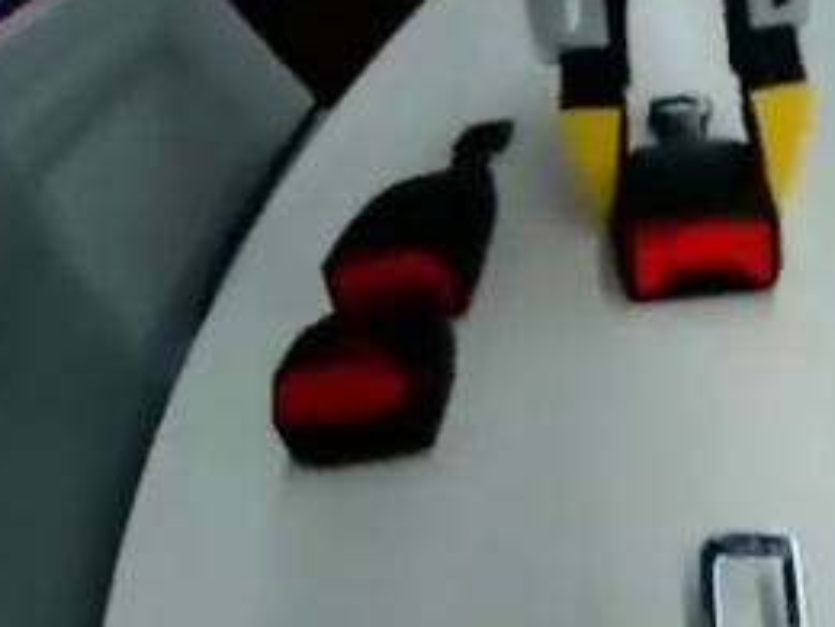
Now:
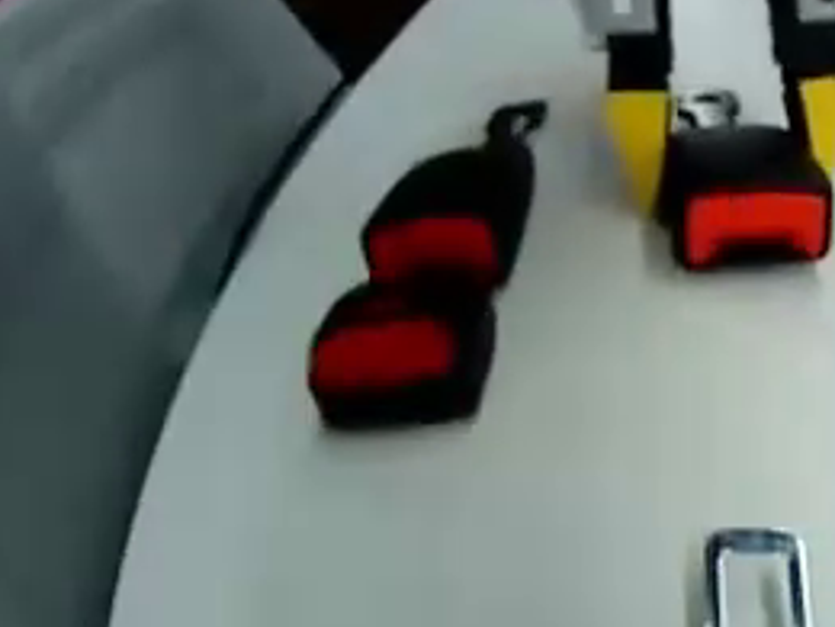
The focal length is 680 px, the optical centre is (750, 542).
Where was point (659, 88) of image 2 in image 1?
[614, 104]
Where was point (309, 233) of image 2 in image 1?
[276, 264]
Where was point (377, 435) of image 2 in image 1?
[343, 469]
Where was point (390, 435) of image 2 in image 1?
[355, 469]
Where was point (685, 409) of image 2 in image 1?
[644, 432]
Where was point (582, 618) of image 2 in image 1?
out of view
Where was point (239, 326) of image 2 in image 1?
[215, 360]
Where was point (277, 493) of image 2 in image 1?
[252, 528]
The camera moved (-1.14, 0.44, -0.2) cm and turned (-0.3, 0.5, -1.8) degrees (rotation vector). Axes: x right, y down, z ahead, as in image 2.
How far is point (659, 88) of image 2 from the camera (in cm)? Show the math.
In image 1: (614, 104)
Lens distortion: too large to triangulate
Depth ≈ 18.5 cm
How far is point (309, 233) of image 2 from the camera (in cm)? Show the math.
In image 1: (276, 264)
Lens distortion: too large to triangulate
Depth ≈ 22.4 cm
